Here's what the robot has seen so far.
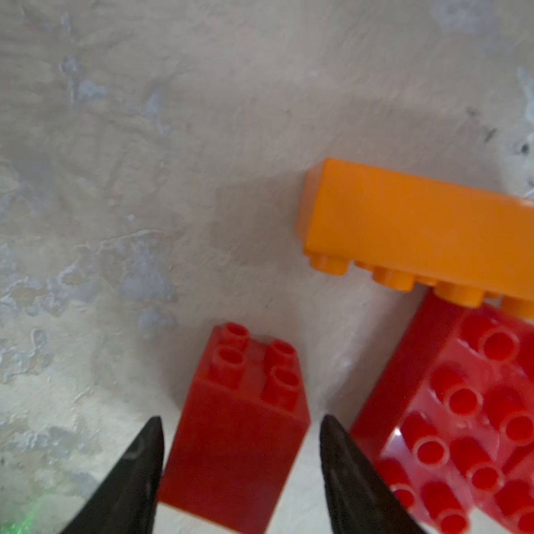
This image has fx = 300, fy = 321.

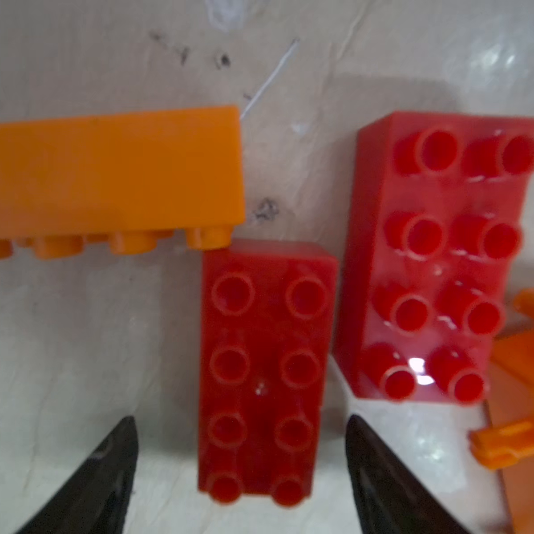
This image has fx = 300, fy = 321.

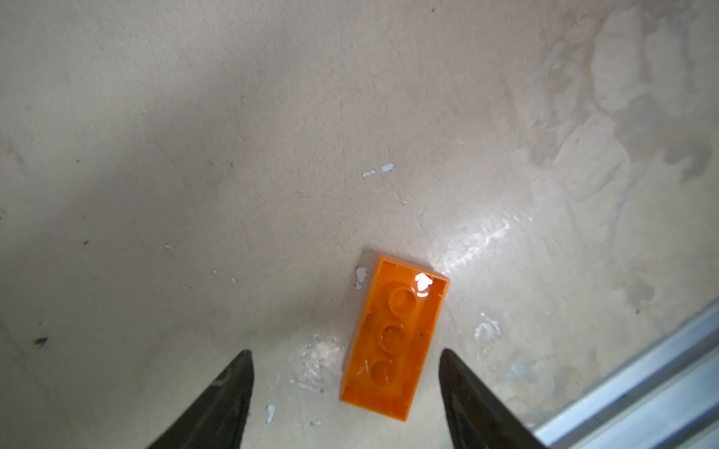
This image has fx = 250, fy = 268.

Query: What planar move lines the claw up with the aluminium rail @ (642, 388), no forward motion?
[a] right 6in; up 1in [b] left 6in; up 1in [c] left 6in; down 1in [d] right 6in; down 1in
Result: [d]
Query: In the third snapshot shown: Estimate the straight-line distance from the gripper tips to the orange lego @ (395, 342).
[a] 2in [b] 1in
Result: [b]
